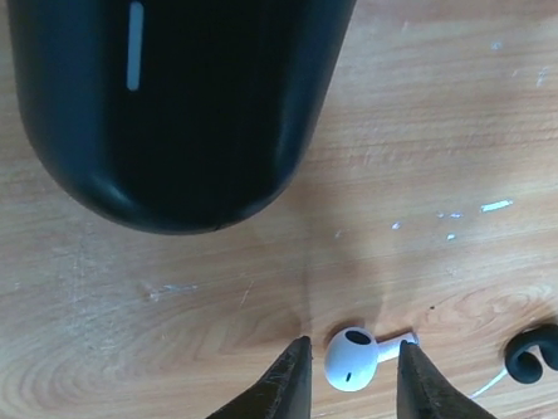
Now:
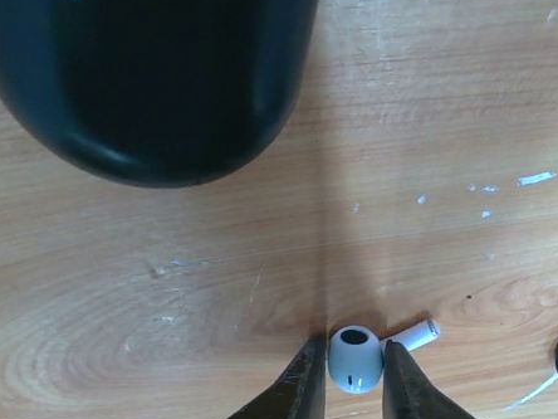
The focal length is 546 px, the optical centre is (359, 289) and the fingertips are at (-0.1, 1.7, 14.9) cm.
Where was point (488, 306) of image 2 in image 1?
[448, 314]
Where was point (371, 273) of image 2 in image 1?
[349, 290]
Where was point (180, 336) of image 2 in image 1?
[166, 353]
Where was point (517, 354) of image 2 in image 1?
[471, 355]
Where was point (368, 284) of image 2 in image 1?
[345, 300]
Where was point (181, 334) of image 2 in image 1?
[168, 350]
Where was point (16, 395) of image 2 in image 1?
[0, 414]
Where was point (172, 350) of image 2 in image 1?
[158, 365]
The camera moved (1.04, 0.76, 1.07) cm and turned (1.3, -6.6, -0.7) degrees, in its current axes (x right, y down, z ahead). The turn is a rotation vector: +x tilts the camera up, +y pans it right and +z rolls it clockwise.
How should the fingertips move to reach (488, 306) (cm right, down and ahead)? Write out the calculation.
Same point in image 1: (448, 314)
Lens distortion: small
Without the rotation = (448, 314) rotated by (-1.3, 6.6, 0.7) degrees = (514, 329)
Shift in x = 514 − 488 = 26 px
Pixels from centre = 514 − 359 = 155 px
Depth = (focal length × move right − pixels from centre × move ahead) / shift = (546 × 1.04 − 155 × 1.07) / 26 = (567.84 − 165.85) / 26 = 401.99 / 26 = 15.5 cm
Right of the camera = (x − centre x) × depth / focal length = (488 − 359) × 15.5 / 546 = 3.7 cm
Down from the camera = (y − centre y) × depth / focal length = (306 − 289) × 15.5 / 546 = 0.5 cm
From the fingertips = (right, down, depth) − fingertips = (3.7, 0.5, 15.5) − (-0.1, 1.7, 14.9) = (3.8, -1.2, 0.6) cm
Between the fingers? maybe
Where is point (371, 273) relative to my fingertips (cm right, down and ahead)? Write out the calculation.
Same point in image 1: (349, 290)
Lens distortion: small
Without the rotation = (349, 290) rotated by (-1.3, 6.6, 0.7) degrees = (412, 303)
Shift in x = 412 − 371 = 41 px
Pixels from centre = 412 − 359 = 53 px
Depth = (focal length × move right − pixels from centre × move ahead) / shift = (546 × 1.04 − 53 × 1.07) / 41 = (567.84 − 56.71) / 41 = 511.13 / 41 = 12.5 cm
Right of the camera = (x − centre x) × depth / focal length = (371 − 359) × 12.5 / 546 = 0.3 cm
Down from the camera = (y − centre y) × depth / focal length = (273 − 289) × 12.5 / 546 = -0.4 cm
From the fingertips = (right, down, depth) − fingertips = (0.3, -0.4, 12.5) − (-0.1, 1.7, 14.9) = (0.4, -2.1, -2.4) cm
Between the fingers? no
